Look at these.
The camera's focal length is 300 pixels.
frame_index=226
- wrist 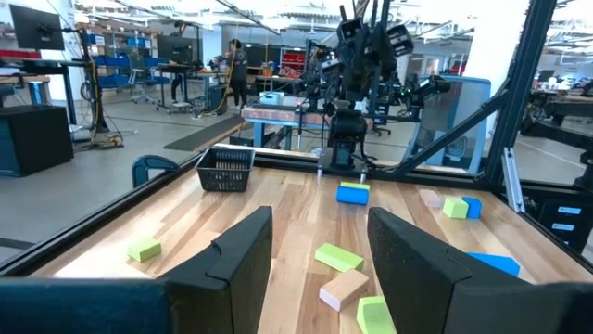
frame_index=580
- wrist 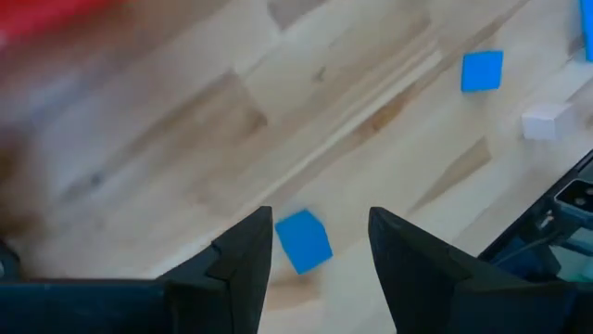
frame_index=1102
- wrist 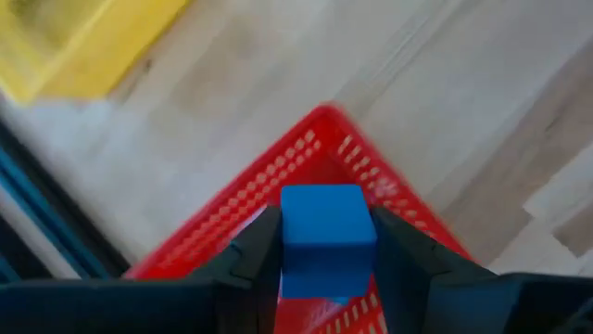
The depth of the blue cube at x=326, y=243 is 0.3 feet.
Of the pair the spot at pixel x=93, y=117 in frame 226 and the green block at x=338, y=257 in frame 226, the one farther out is the spot at pixel x=93, y=117 in frame 226.
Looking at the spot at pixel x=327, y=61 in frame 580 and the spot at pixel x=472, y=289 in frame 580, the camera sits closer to the spot at pixel x=472, y=289 in frame 580.
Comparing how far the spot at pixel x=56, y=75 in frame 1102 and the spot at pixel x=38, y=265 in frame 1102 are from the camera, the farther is the spot at pixel x=38, y=265 in frame 1102.
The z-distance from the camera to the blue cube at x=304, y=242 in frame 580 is 0.8 feet.
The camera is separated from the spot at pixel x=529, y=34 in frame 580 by 0.9 feet.
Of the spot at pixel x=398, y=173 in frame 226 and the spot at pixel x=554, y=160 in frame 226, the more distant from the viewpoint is the spot at pixel x=554, y=160 in frame 226.
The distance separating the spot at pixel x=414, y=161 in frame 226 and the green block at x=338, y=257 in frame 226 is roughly 1.4 feet.
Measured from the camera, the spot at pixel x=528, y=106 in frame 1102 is 0.6 feet away.
